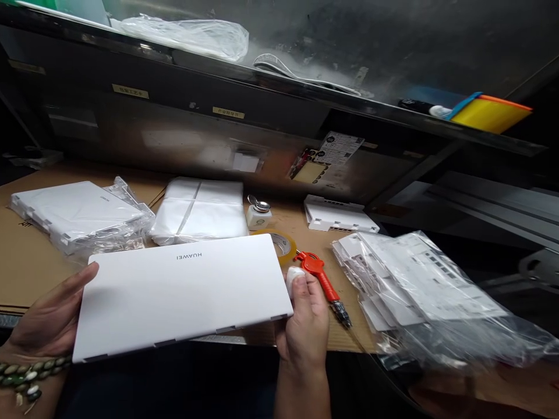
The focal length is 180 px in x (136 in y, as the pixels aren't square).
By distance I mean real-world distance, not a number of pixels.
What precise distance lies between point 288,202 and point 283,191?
2.21 inches

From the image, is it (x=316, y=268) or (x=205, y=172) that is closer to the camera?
(x=316, y=268)

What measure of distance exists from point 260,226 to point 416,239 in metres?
0.39

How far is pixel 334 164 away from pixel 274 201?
0.798ft

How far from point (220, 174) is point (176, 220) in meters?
0.26

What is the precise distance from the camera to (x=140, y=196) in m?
0.50

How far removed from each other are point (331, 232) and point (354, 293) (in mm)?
217

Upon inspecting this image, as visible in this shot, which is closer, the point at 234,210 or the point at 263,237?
the point at 263,237

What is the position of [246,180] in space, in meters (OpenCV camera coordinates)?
(-0.111, -0.125, 0.591)

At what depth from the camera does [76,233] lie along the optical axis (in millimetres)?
283

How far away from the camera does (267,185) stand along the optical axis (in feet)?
2.01

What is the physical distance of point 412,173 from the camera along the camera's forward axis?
0.65m

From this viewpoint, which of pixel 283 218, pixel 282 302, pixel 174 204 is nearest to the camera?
pixel 282 302

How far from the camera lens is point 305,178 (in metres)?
0.61

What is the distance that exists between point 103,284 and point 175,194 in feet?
1.10

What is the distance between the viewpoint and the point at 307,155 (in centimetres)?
54.4

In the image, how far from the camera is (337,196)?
2.280 ft

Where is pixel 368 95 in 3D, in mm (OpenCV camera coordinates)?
(192, -332, 435)

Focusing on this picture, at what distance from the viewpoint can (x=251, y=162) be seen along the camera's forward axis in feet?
1.73

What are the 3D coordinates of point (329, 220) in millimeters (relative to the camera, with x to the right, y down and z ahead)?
(149, 43, 585)

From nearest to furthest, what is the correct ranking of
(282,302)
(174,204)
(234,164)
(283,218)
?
(282,302)
(174,204)
(234,164)
(283,218)

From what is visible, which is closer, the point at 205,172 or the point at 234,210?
the point at 234,210

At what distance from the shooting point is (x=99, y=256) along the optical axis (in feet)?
0.64
